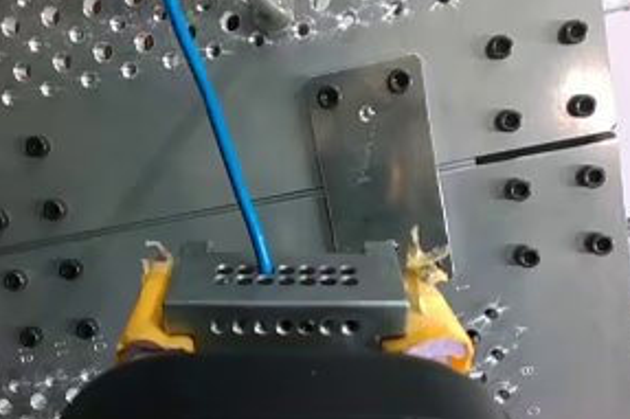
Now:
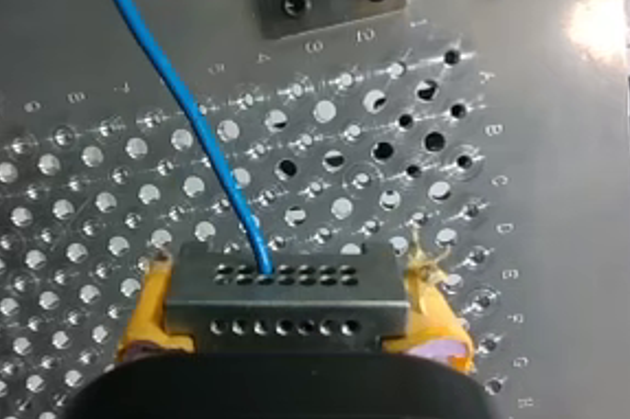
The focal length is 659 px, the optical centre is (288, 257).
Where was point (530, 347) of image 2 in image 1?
out of view
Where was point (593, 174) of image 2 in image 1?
[613, 400]
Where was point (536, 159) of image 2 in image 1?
[563, 386]
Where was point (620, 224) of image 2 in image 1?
out of view
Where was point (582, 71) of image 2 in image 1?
[600, 318]
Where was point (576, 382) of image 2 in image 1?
out of view
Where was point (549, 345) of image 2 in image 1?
out of view
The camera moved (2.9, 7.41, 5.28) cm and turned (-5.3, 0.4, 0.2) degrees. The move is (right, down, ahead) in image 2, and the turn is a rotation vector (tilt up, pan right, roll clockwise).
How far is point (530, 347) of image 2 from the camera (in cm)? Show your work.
Match in image 1: out of view, so can't triangulate
Depth by eye ~ 30.6 cm
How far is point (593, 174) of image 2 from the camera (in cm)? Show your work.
Match in image 1: (613, 400)
Lens distortion: small
With the camera's turn undone = (613, 400) rotated by (5.3, -0.4, -0.2) degrees = (603, 336)
Parallax in y = 336 - 174 = 162 px
Pixels from centre = 336 - 257 = 79 px
Depth = (focal length * move down - pixels from centre * move ahead) / parallax = (659 * 7.41 - 79 * 5.28) / 162 = (4883.19 - 417.12) / 162 = 4466.07 / 162 = 27.6 cm
